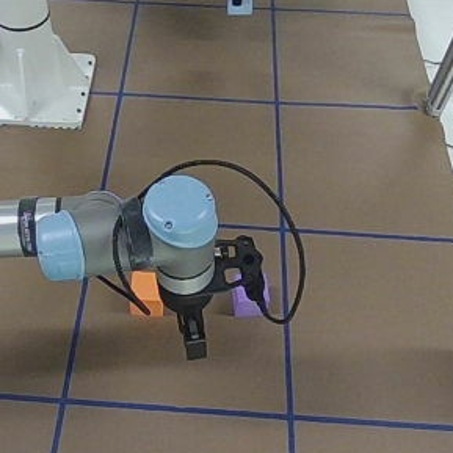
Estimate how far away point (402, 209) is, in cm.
126.4
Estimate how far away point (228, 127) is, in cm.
140.5
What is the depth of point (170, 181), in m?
0.61
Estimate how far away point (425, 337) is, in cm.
108.8
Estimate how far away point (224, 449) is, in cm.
97.1
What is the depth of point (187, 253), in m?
0.62
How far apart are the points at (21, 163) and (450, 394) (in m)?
1.01
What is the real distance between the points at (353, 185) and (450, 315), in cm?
35.2
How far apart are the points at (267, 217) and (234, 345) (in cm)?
31.3
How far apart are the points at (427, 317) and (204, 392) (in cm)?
45.8
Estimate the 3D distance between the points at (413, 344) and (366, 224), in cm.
28.0
